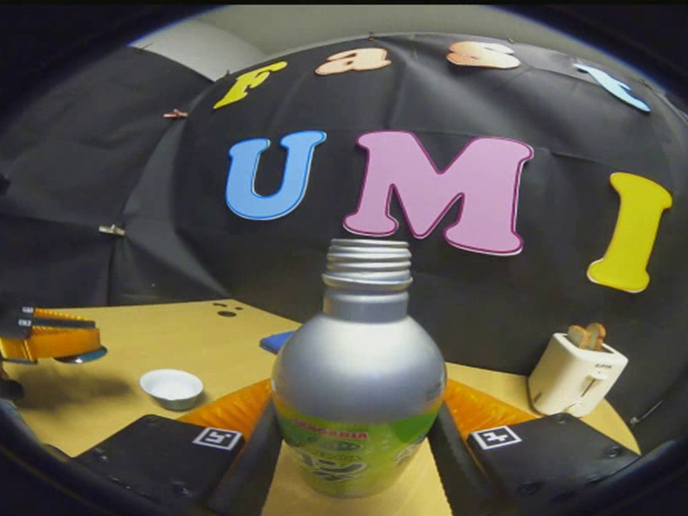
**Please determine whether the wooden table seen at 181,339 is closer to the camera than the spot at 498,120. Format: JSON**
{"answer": false}

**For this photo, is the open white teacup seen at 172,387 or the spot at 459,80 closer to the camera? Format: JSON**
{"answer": "open white teacup seen at 172,387"}

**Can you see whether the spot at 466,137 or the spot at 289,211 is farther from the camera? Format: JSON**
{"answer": "spot at 289,211"}

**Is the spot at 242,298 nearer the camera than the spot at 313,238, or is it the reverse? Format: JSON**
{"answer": "spot at 313,238"}

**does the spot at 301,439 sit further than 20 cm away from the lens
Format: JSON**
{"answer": false}

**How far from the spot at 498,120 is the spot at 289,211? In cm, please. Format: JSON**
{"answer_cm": 53.2}

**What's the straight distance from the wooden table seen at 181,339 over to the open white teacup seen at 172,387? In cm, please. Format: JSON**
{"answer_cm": 25.0}

